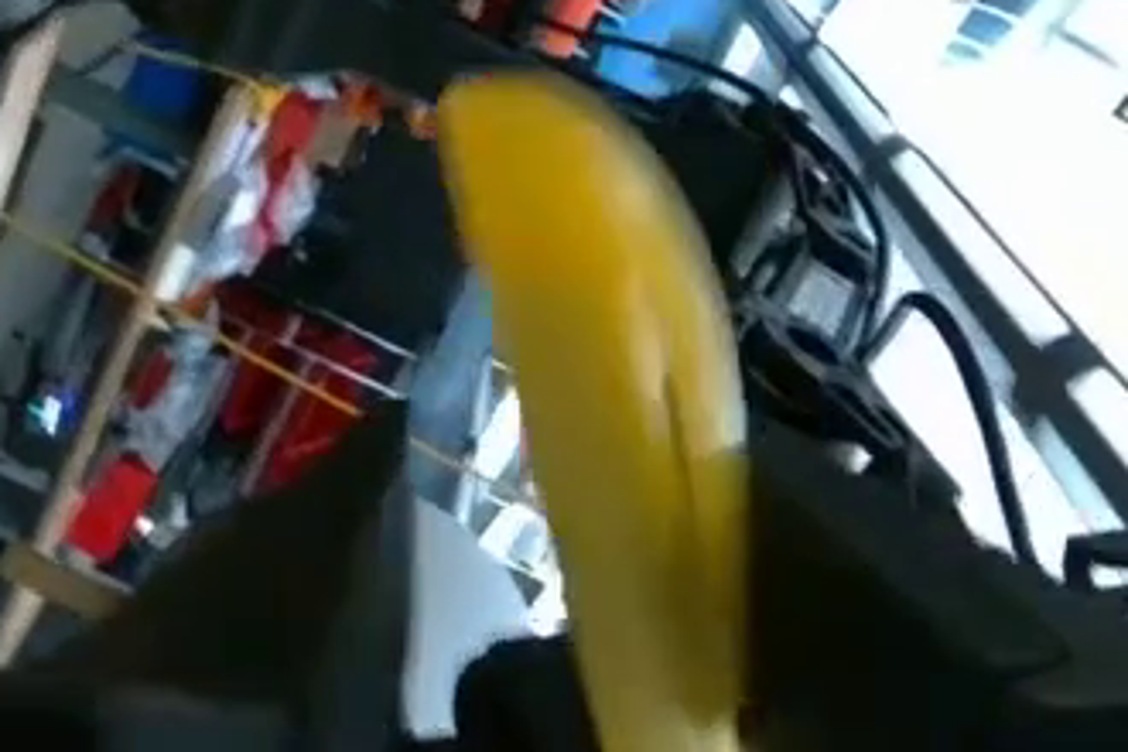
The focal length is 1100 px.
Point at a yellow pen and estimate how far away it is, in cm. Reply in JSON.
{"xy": [593, 323], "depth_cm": 8.0}
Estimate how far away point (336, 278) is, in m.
3.273
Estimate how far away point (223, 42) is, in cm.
47.2
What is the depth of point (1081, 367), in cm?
260.2
